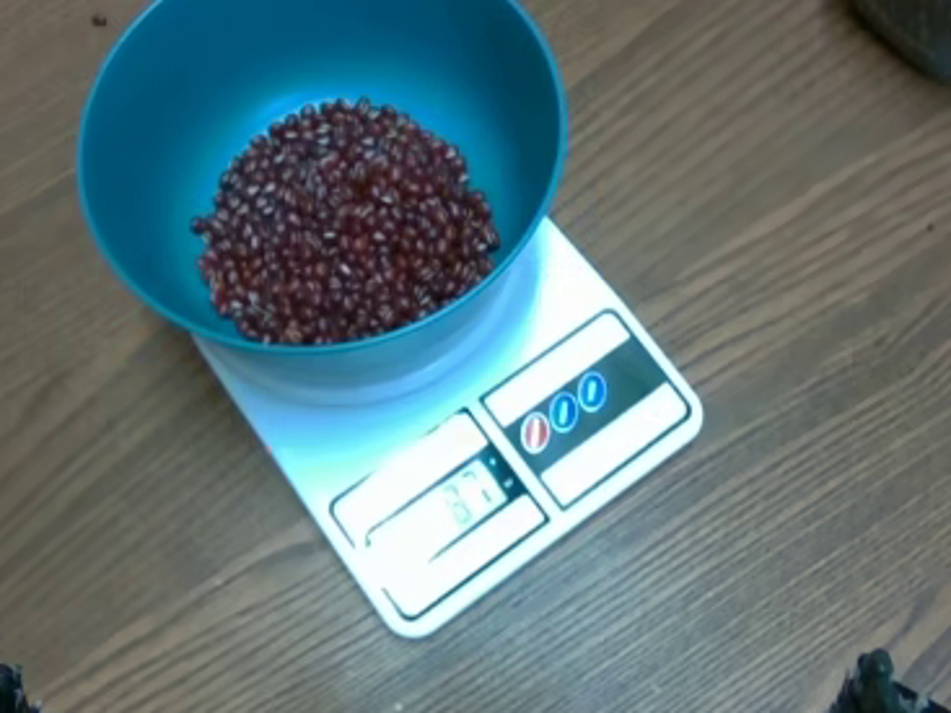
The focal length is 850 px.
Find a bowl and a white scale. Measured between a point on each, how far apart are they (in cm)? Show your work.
Bowl: at (296, 27), depth ~ 33.7 cm
White scale: at (452, 462), depth ~ 33.1 cm
Difference across the image ~ 18.5 cm
Depth difference = 33.7 - 33.1 = 0.6 cm
Distance = sqrt(difference across the image**2 + depth difference**2) = sqrt(18.5**2 + 0.6**2) = 18.5 cm
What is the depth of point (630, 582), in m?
0.333
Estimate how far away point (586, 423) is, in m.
0.336
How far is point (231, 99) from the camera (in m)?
0.345
